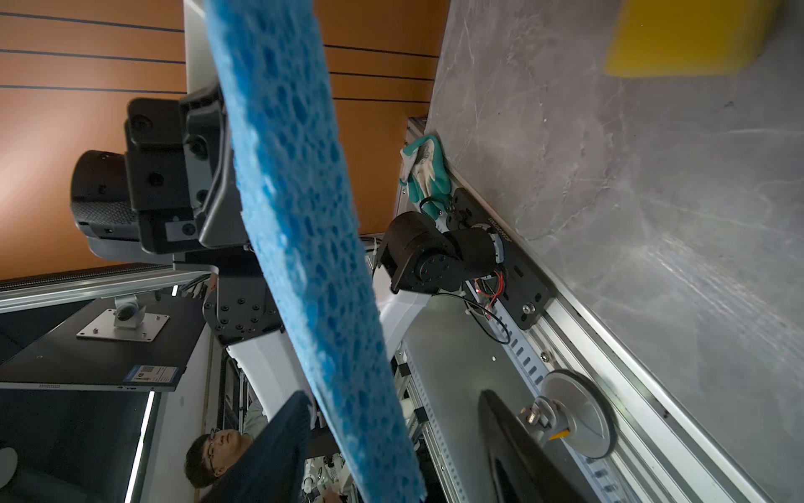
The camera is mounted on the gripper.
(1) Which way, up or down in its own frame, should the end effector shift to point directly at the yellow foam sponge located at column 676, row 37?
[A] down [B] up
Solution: B
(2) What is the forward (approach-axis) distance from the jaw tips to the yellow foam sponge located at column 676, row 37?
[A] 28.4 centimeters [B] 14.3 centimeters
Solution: B
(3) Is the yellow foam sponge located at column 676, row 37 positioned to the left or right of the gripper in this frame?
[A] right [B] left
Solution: A
